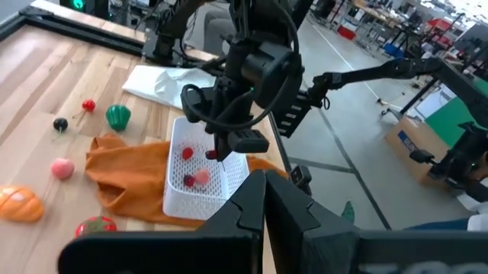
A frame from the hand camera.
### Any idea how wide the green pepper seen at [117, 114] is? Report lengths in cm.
4.7 cm

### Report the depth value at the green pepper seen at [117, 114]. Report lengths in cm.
52.2 cm

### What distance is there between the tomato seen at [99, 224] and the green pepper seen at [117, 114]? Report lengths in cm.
25.5 cm

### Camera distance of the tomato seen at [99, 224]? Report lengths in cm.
34.7 cm

